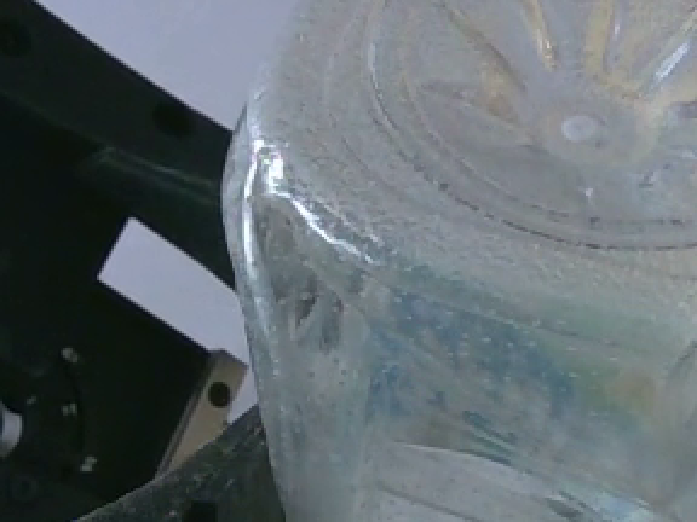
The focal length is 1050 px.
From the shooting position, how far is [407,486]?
0.331 ft

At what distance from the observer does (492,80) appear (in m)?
0.098

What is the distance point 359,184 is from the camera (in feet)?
0.292

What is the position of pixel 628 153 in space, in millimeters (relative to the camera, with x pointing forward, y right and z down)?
(94, 26, -10)

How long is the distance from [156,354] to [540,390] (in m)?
0.163

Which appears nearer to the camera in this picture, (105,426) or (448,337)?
(448,337)

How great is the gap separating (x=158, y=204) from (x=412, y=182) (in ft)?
0.433

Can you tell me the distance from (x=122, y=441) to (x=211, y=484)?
0.129 metres

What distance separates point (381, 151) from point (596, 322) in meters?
0.024

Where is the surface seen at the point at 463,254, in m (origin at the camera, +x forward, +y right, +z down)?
(0.085, 0.009, 0.000)

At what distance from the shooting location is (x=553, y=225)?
3.46 inches

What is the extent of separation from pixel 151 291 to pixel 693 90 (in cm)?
76.2

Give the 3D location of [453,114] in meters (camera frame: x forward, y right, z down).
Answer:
(0.095, 0.010, -0.013)

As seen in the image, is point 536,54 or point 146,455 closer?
point 536,54

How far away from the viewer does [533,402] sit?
0.089 metres

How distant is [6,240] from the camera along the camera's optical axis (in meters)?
0.217

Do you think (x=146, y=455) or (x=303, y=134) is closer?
(x=303, y=134)

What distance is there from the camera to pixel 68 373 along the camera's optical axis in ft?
0.740

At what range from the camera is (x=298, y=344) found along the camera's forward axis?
0.313ft

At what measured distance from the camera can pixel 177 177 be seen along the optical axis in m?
0.211

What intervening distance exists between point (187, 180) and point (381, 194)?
12.7 centimetres
